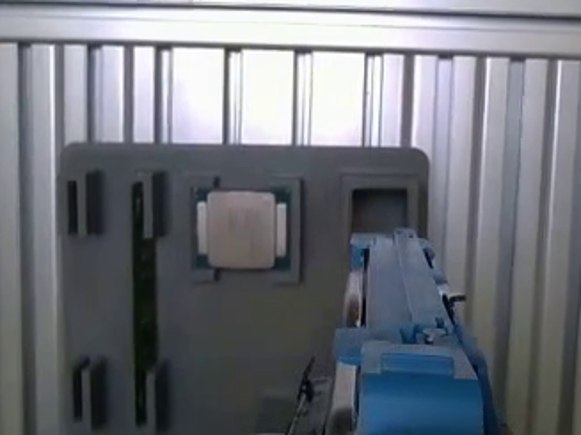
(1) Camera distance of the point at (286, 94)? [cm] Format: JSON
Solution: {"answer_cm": 39.4}
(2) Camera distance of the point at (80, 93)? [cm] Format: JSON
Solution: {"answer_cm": 40.2}
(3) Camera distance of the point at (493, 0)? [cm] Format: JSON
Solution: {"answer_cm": 38.1}
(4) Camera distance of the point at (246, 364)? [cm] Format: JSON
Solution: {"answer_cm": 40.6}
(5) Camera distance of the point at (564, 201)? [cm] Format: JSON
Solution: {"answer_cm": 39.0}
